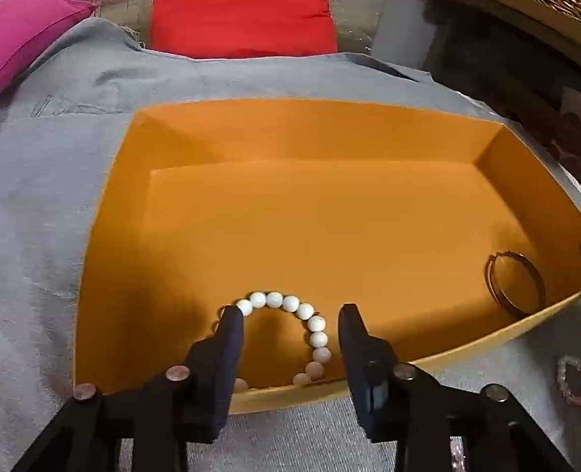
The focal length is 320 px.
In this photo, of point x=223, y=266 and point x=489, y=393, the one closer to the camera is point x=489, y=393.
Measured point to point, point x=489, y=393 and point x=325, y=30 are 69.6 cm apart.
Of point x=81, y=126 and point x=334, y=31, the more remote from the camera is point x=334, y=31.
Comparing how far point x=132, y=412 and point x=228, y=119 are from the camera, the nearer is point x=132, y=412.
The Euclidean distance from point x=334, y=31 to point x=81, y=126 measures 56.1 cm.
